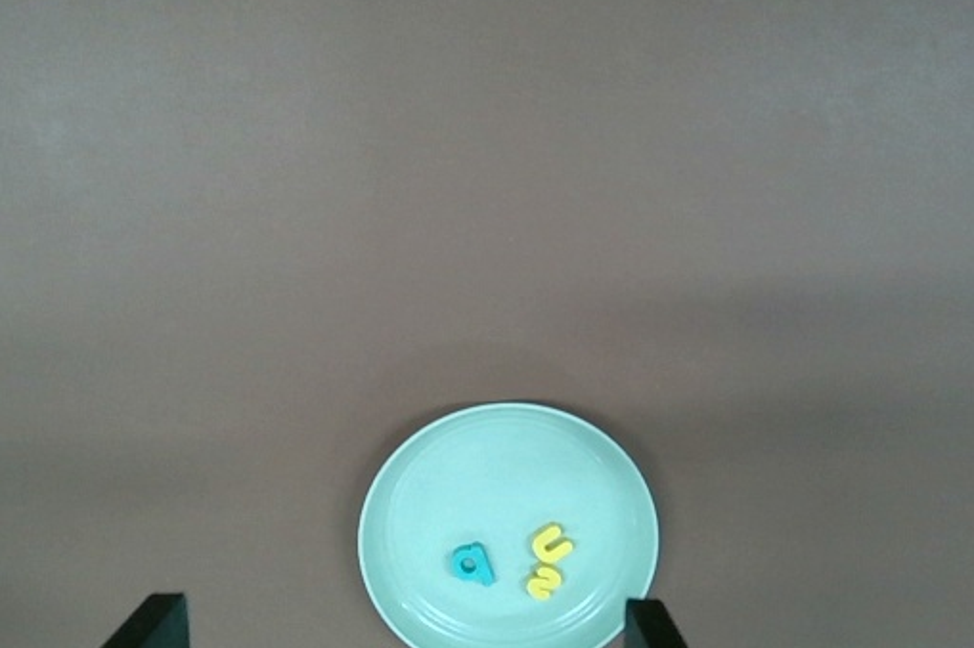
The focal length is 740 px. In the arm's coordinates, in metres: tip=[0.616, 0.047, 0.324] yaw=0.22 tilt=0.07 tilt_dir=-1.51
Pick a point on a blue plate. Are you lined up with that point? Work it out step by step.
Blue plate: pixel (492, 475)
Where the gripper would land: (445, 347)
Error right in the image ≈ 0.031 m
Error up in the image ≈ -0.087 m
Image right, in the arm's axes = (cos(yaw), sin(yaw)) = (cos(0.22), sin(0.22)) = (0.976, 0.218)
Image up, in the arm's axes = (-sin(yaw), cos(yaw)) = (-0.218, 0.976)
Move = error right × image right + error up × image up = 0.031 × (0.976, 0.218) + (-0.087) × (-0.218, 0.976) = (0.049, -0.078) m
Target = tip + move = (0.616, 0.047) + (0.049, -0.078) = (0.665, -0.031) m
Distance to move = √(0.049² + (-0.078)²) = 0.092 m
Lined up (within 0.02 m)? 0.092 ≥ 0.02, so no
